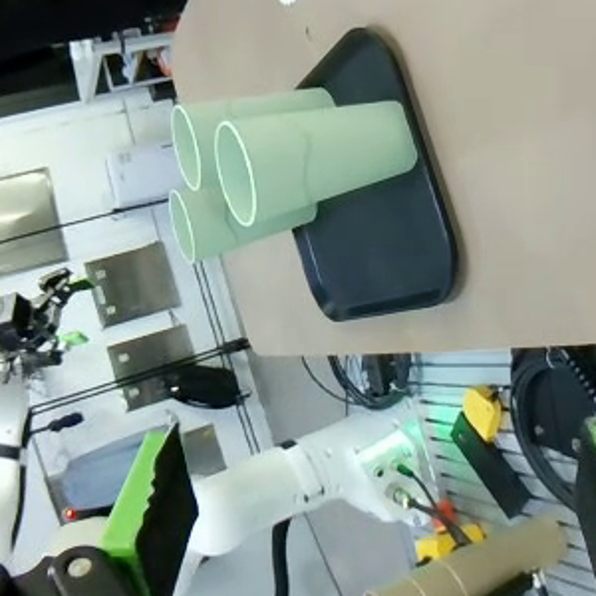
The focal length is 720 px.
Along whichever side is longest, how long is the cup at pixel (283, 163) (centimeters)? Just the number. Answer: 16.9
